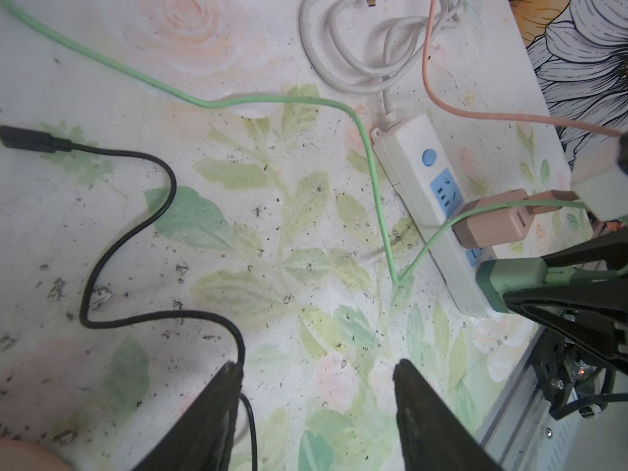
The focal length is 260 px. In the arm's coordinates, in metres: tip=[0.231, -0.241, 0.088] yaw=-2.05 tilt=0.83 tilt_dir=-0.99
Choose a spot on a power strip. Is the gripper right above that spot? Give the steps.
Power strip: pixel (408, 148)
Spot straight below the gripper: (254, 344)
Error right in the image ≈ 0.113 m
Error up in the image ≈ 0.138 m
Image right, in the arm's axes = (cos(yaw), sin(yaw)) = (cos(-2.05), sin(-2.05)) = (-0.461, -0.887)
Image up, in the arm's axes = (-sin(yaw), cos(yaw)) = (0.887, -0.461)
Move = error right × image right + error up × image up = 0.113 × (-0.461, -0.887) + 0.138 × (0.887, -0.461) = (0.070, -0.164) m
Target = tip + move = (0.231, -0.241) + (0.070, -0.164) = (0.301, -0.405) m
Distance to move = √(0.070² + (-0.164)²) = 0.178 m
Lined up (within 0.02 m)? 0.178 ≥ 0.02, so no
